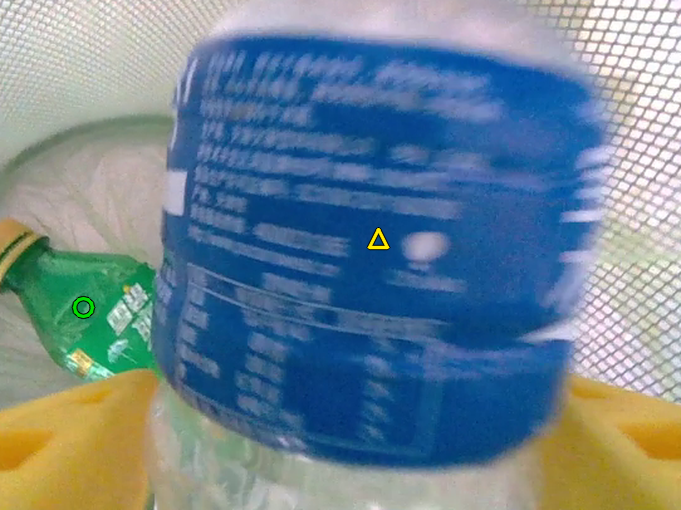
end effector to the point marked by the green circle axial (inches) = 4.6
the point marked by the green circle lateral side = left
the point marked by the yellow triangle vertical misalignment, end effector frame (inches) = up by 1.7
